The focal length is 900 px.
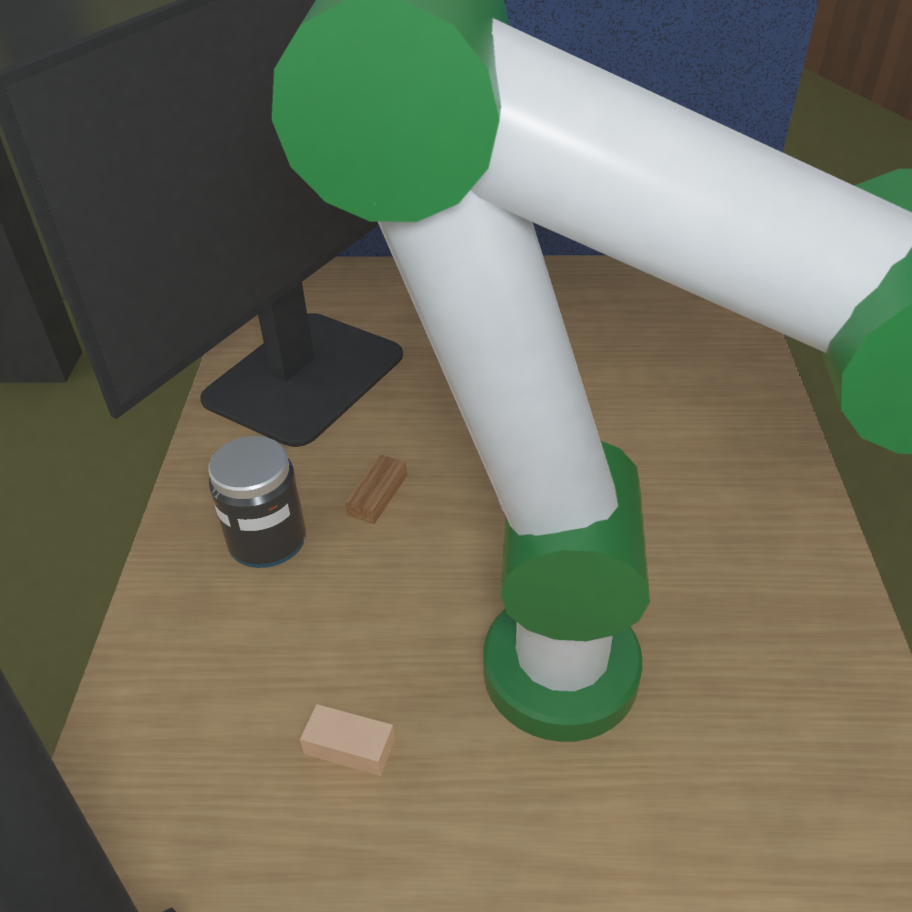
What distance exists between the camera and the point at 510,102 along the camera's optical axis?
420mm

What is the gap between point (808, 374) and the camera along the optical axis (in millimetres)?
2542

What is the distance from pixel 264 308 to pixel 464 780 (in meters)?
0.551

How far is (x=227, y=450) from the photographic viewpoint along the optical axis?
86.3cm

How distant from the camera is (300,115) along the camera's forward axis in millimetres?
415

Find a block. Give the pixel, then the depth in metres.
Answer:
(347, 740), 0.739 metres

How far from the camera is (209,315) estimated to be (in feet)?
3.059

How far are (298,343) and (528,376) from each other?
0.617 m

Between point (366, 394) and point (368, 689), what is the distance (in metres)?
0.412

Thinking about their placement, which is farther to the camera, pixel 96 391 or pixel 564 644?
pixel 96 391

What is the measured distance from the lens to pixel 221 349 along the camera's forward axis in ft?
3.847

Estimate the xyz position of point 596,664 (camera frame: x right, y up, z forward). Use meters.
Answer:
(0.115, -0.171, 0.740)

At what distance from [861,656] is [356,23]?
2.282 feet

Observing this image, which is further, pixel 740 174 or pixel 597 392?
pixel 597 392

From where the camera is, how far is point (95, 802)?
731 millimetres

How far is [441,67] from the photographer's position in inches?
15.55

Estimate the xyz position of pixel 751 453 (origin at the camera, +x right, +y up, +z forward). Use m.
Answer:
(0.329, 0.003, 1.009)

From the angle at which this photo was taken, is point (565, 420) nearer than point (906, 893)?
Yes
